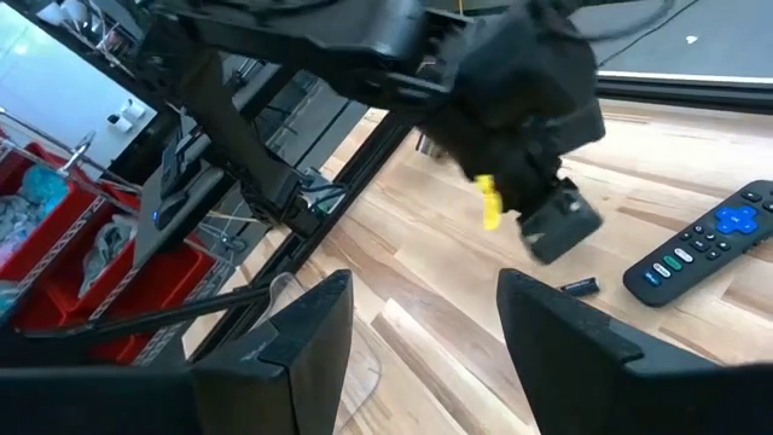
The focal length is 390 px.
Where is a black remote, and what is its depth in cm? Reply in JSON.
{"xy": [733, 227], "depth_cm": 31.4}
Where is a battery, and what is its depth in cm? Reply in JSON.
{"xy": [586, 284], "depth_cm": 36.8}
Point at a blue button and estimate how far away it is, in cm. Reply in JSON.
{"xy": [654, 279], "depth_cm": 32.7}
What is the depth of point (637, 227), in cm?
38.2
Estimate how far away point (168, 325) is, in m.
0.59
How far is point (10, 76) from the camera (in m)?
2.01
